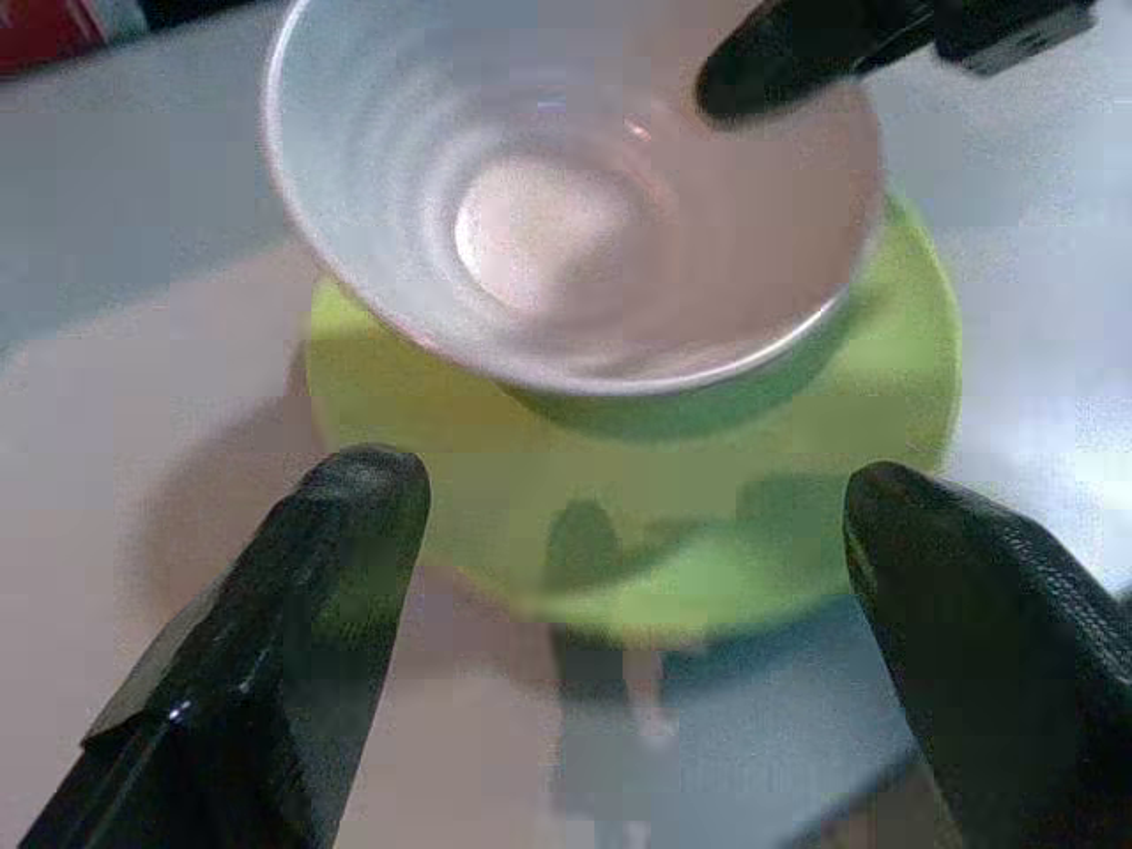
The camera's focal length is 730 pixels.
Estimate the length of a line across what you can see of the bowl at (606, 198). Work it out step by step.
Physical span: about 13.6 cm
Edges: (283, 198), (881, 198)
Span in the image = 881 - 283 = 598 px
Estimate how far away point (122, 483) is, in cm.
23.1
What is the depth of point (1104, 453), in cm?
19.6
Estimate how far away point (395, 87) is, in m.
0.195
